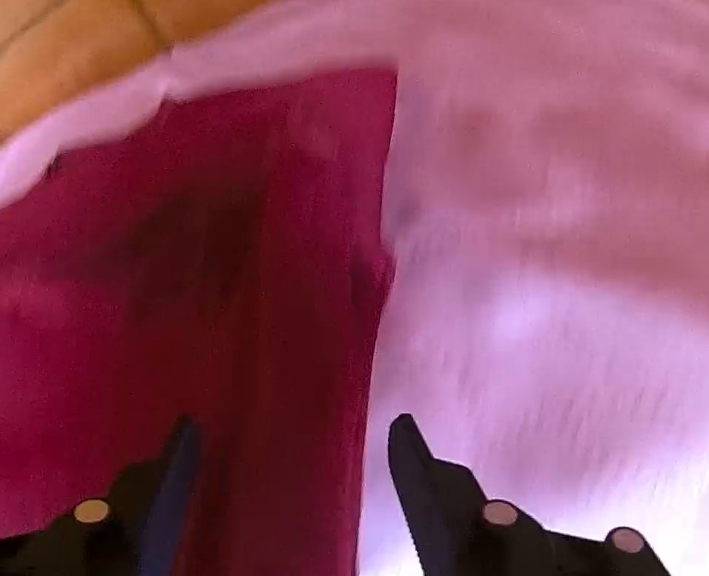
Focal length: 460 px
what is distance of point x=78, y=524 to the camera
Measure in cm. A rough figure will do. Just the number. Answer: 6
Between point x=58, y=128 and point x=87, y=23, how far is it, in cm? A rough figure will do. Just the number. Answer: 21
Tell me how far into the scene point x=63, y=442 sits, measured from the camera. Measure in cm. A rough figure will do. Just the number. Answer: 18
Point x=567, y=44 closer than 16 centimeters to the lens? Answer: No.
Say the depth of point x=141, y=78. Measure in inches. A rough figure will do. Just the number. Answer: 17
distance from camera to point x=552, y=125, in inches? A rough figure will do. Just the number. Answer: 9
